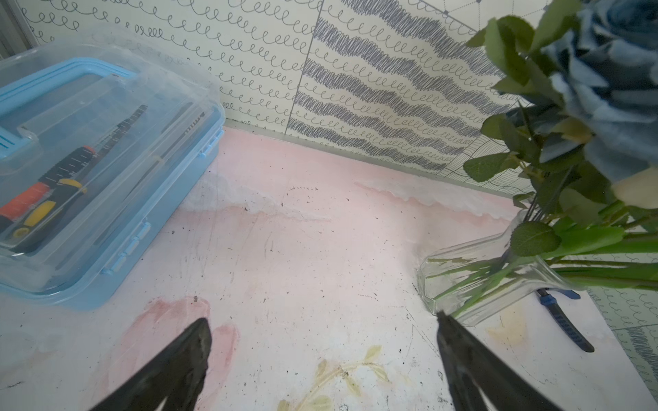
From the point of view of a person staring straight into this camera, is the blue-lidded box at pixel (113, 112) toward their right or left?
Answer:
right
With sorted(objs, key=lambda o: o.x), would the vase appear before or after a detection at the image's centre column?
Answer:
after
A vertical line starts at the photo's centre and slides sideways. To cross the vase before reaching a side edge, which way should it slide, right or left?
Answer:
right
